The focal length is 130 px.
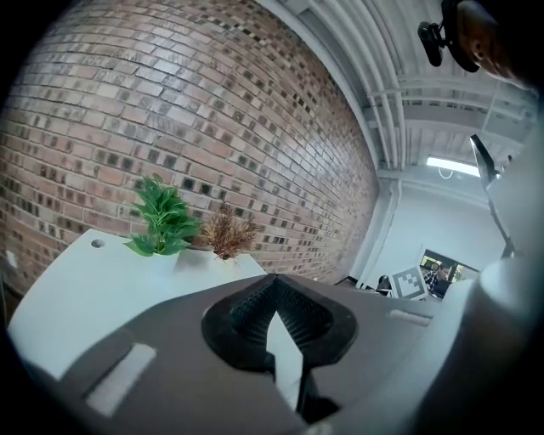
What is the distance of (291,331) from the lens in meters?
0.079

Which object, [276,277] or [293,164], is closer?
[276,277]

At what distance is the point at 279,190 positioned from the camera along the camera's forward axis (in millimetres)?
755

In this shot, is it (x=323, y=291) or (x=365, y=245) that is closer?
(x=323, y=291)

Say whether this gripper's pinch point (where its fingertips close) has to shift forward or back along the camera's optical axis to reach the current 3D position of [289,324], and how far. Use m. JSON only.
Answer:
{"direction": "back", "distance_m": 0.026}

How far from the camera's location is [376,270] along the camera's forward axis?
7.100 feet

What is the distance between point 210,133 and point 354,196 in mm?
1742

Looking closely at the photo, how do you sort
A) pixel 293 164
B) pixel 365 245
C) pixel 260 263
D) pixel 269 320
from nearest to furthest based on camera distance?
pixel 269 320
pixel 293 164
pixel 260 263
pixel 365 245

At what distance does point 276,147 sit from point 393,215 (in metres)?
2.931

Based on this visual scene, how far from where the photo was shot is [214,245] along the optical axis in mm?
414

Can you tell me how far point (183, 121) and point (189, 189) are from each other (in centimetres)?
27.5

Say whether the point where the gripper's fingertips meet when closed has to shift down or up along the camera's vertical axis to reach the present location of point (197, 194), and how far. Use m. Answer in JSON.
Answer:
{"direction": "up", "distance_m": 0.141}

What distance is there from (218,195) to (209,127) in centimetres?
30.2

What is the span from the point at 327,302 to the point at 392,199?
3337 millimetres

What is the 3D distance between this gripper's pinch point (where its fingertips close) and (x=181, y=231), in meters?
0.340

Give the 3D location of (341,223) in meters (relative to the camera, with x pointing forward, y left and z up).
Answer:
(1.467, -0.828, -0.103)

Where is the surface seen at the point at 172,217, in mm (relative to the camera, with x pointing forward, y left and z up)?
(295, 272, -4)

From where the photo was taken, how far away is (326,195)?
1091mm

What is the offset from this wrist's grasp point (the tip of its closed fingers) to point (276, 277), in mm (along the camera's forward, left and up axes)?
(-8, 6, 1)

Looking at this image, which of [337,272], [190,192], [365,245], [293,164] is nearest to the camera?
[190,192]

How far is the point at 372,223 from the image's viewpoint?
2628 millimetres

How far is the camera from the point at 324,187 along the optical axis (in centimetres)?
103.2

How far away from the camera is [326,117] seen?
0.833 metres

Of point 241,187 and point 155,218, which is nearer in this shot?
point 155,218

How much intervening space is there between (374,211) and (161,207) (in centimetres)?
362.0

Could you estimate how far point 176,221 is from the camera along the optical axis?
0.307 metres

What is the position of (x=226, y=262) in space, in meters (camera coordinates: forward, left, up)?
(0.451, 0.178, -0.179)
